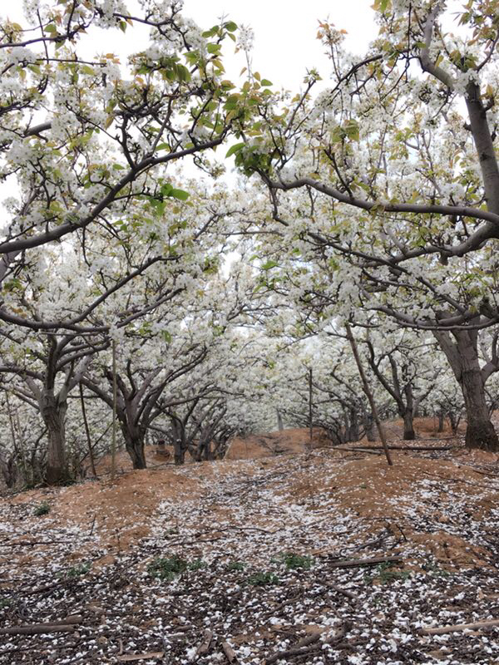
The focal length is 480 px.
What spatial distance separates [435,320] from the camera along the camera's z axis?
7.03 m

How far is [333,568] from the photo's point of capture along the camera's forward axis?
5.07 metres

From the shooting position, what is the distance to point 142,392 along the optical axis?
12961 mm

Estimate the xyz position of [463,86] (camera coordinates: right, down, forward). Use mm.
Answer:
(1729, -1991, 3906)

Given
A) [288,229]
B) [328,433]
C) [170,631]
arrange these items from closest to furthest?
1. [170,631]
2. [288,229]
3. [328,433]

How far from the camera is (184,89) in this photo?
4.14 meters

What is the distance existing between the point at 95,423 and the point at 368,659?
70.3 ft

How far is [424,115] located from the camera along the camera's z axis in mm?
8117

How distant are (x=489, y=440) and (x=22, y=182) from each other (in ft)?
34.2

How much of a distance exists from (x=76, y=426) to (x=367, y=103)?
781 inches

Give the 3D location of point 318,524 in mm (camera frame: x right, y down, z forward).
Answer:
(955, 2679, 6730)

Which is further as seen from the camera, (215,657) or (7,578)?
(7,578)

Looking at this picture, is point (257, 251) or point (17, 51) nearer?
point (17, 51)

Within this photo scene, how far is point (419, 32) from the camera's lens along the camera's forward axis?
4.36 m

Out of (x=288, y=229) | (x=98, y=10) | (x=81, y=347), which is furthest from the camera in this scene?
(x=81, y=347)

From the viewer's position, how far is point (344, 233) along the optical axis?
5.29 meters

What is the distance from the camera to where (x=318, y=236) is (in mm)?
5695

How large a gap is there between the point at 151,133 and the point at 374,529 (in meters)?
5.14

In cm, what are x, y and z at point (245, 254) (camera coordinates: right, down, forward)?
(-11, -220, 1368)

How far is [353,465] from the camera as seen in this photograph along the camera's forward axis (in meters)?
9.45

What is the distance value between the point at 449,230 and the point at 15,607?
21.2 feet

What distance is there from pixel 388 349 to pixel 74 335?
935 centimetres

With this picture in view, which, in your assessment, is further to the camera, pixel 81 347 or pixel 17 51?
pixel 81 347
